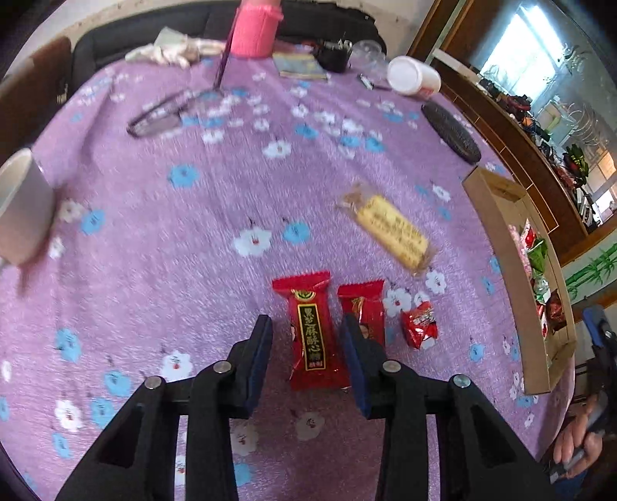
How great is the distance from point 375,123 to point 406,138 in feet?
0.154

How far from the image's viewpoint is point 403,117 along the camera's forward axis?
309mm

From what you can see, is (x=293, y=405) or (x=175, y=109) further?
(x=175, y=109)

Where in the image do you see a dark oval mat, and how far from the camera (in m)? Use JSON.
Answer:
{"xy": [451, 130], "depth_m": 0.297}

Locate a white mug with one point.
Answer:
(23, 208)

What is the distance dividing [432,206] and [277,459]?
25.5 centimetres

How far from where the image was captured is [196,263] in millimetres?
140

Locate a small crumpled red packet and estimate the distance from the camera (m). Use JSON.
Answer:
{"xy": [420, 326], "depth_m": 0.147}

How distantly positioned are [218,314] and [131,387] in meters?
0.075

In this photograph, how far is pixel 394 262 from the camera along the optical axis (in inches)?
7.02

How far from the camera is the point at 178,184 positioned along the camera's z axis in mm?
161

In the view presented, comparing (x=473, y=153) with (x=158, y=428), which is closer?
(x=158, y=428)

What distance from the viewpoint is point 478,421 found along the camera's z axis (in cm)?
4.5

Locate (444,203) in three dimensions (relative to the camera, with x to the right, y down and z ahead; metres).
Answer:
(0.154, -0.063, 0.230)

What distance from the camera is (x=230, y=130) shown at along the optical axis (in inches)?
7.81

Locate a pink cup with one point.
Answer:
(256, 30)

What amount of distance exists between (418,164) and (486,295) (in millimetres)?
170

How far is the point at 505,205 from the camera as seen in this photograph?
29.5 cm

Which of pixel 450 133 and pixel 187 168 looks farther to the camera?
pixel 450 133

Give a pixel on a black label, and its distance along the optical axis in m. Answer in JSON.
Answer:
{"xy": [312, 331], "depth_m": 0.123}

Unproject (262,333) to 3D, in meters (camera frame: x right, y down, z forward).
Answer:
(-0.020, 0.033, 0.102)

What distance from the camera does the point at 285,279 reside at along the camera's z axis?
136mm

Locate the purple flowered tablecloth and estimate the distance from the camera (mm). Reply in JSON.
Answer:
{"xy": [192, 251], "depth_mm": 143}
